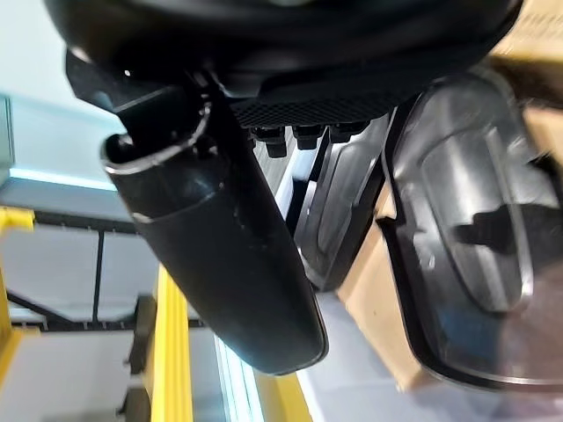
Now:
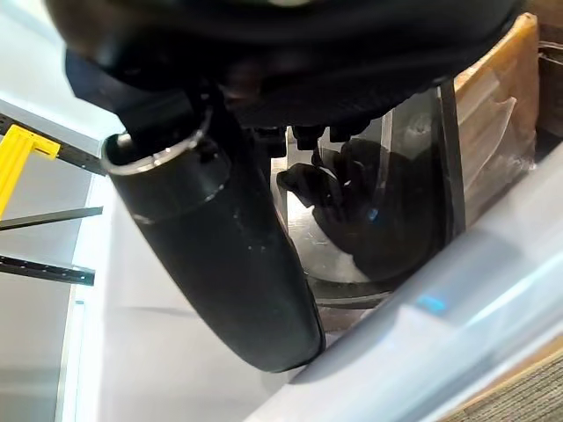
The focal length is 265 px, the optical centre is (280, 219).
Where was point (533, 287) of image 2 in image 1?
out of view
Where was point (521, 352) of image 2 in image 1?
out of view
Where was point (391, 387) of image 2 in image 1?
out of view
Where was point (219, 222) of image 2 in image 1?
on the gripper
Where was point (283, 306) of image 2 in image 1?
on the gripper
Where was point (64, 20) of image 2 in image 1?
on the gripper
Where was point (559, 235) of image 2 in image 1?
out of view
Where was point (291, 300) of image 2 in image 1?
on the gripper
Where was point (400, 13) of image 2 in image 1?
on the gripper
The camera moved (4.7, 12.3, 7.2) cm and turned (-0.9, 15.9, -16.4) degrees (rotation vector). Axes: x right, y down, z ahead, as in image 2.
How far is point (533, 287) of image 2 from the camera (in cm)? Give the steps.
Match in image 1: out of view, so can't triangulate
Depth ≈ 6.7 cm
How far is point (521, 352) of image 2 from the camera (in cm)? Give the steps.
Match in image 1: out of view, so can't triangulate
Depth ≈ 7.1 cm
